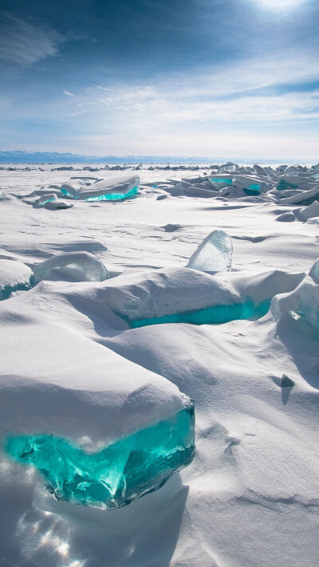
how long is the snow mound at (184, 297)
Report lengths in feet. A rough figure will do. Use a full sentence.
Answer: At full length, the snow mound at (184, 297) measures close to 5 ft.
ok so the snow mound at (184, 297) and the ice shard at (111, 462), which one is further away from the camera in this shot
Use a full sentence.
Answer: Comparing the ice shard at (111, 462) and the snow mound at (184, 297), the more distant object is the snow mound.
